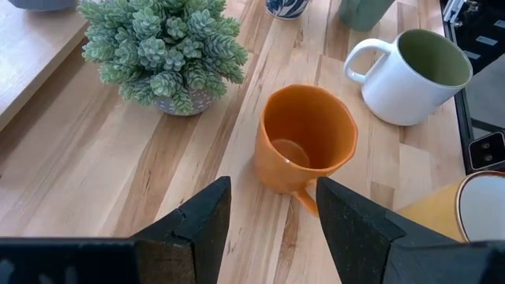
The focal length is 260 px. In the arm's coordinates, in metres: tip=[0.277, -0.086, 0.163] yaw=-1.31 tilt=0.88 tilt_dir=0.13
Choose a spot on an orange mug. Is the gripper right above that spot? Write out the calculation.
Orange mug: pixel (308, 129)
Where the gripper would land: (238, 246)
Gap right in the picture ≈ 0.070 m
Gap up in the picture ≈ 0.119 m
Picture right, in the arm's axes = (cos(yaw), sin(yaw)) = (cos(-1.31), sin(-1.31)) = (0.258, -0.966)
Picture up, in the arm's axes = (-sin(yaw), cos(yaw)) = (0.966, 0.258)
Move = gap right · picture right + gap up · picture up = 0.070 · (0.258, -0.966) + 0.119 · (0.966, 0.258) = (0.133, -0.037) m
New position = tip + move = (0.277, -0.086) + (0.133, -0.037) = (0.410, -0.123) m
Length of the move = √(0.133² + (-0.037)²) = 0.138 m
Lined up (within 0.02 m)? 0.138 ≥ 0.02, so no
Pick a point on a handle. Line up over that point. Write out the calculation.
Handle: pixel (371, 43)
Where the gripper would land: (238, 246)
Gap right in the picture ≈ 0.148 m
Gap up in the picture ≈ 0.224 m
Picture right, in the arm's axes = (cos(yaw), sin(yaw)) = (cos(-1.31), sin(-1.31)) = (0.258, -0.966)
Picture up, in the arm's axes = (-sin(yaw), cos(yaw)) = (0.966, 0.258)
Move = gap right · picture right + gap up · picture up = 0.148 · (0.258, -0.966) + 0.224 · (0.966, 0.258) = (0.255, -0.085) m
New position = tip + move = (0.277, -0.086) + (0.255, -0.085) = (0.532, -0.171) m
Length of the move = √(0.255² + (-0.085)²) = 0.269 m
Lined up before the move (within 0.02 m)? 0.269 ≥ 0.02, so no
